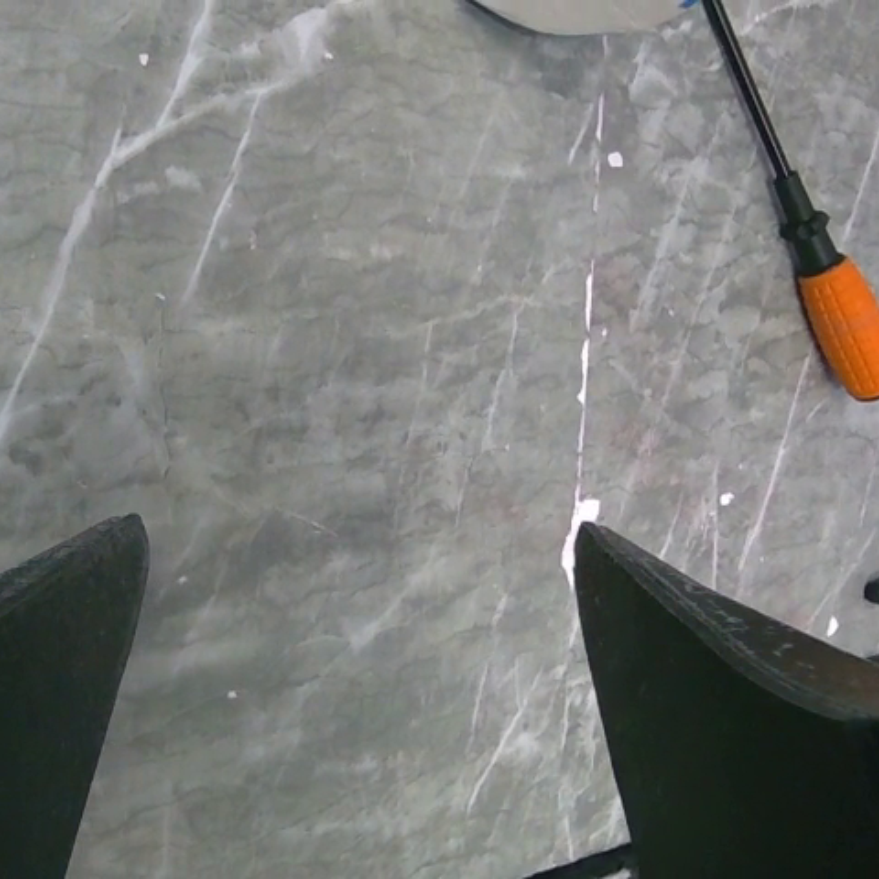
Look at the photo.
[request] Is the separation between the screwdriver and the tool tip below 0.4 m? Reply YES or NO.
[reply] YES
